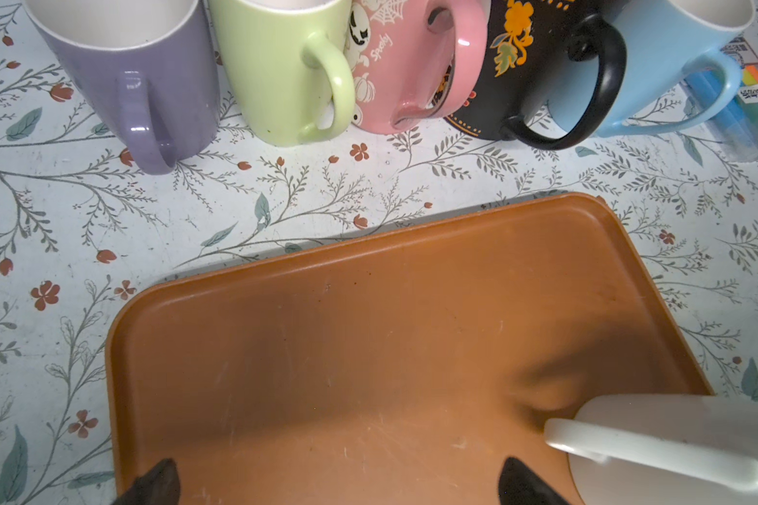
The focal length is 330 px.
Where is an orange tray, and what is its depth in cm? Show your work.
Position in the image: (339, 380)
Endpoints: (117, 479), (690, 353)
Size in the image = √((690 − 117)² + (479 − 353)²) = 587 px
True size ≈ 38.3 cm
Depth = focal length × true size / size in the image = 330 × 38.3 / 587 = 21.5 cm
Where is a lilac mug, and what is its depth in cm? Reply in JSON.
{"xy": [132, 50], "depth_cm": 16.2}
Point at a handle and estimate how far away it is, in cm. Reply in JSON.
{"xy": [598, 443], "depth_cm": 17.3}
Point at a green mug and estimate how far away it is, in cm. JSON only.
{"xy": [281, 38], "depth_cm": 16.9}
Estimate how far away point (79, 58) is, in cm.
16.4
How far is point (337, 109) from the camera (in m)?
0.179
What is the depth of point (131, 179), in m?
0.233
